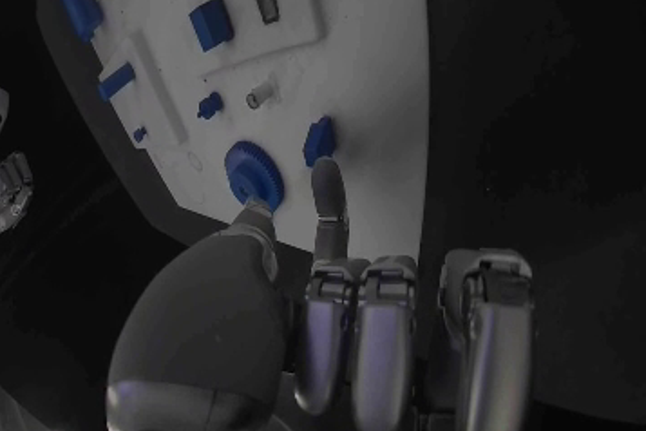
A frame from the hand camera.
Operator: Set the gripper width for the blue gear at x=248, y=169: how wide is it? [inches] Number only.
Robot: 2.4
